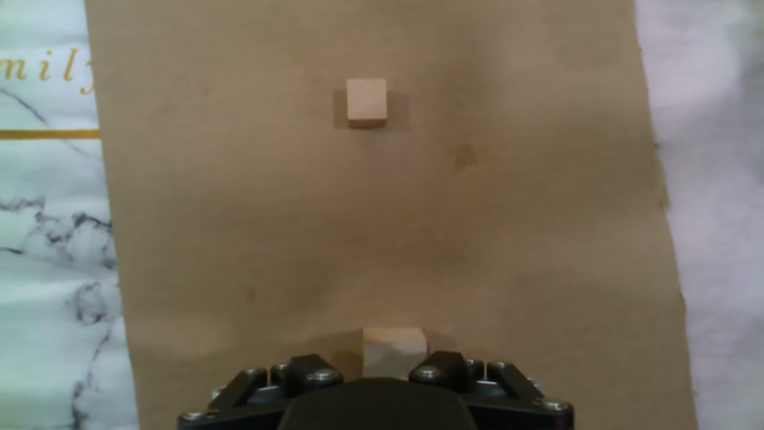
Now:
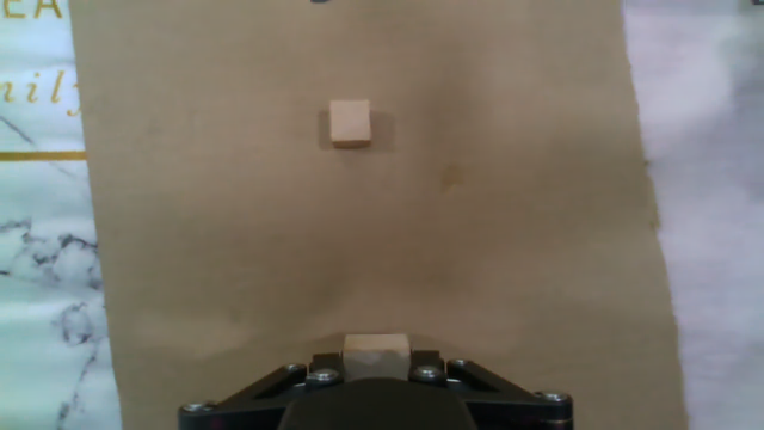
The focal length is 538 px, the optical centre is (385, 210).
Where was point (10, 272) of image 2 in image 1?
[23, 251]
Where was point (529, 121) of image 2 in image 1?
[542, 103]
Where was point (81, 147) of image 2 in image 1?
[95, 125]
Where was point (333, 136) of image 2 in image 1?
[350, 115]
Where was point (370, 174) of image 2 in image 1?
[385, 155]
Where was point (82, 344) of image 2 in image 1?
[96, 324]
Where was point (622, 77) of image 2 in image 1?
[633, 60]
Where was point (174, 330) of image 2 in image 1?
[189, 308]
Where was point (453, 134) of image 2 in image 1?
[466, 115]
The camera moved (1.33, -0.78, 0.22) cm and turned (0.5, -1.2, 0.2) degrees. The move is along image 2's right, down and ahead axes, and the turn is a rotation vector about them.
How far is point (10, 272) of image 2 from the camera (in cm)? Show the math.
In image 1: (23, 251)
Lens distortion: small
Corrected for the turn = (23, 251) rotated by (-0.5, 1.2, -0.2) degrees = (39, 256)
Parallax in x = 39 - 10 = 29 px
Pixels from centre = 39 - 385 = -346 px
Depth = (focal length * move right - pixels from centre * move ahead) / parallax = (538 * 1.33 - (-346) * 0.22) / 29 = (715.54 - (-76.12)) / 29 = 791.66 / 29 = 27.3 cm
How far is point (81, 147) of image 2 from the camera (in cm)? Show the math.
In image 1: (95, 125)
Lens distortion: small
Corrected for the turn = (95, 125) rotated by (-0.5, 1.2, -0.2) degrees = (109, 132)
Parallax in x = 109 - 81 = 28 px
Pixels from centre = 109 - 385 = -276 px
Depth = (focal length * move right - pixels from centre * move ahead) / parallax = (538 * 1.33 - (-276) * 0.22) / 28 = (715.54 - (-60.72)) / 28 = 776.26 / 28 = 27.7 cm
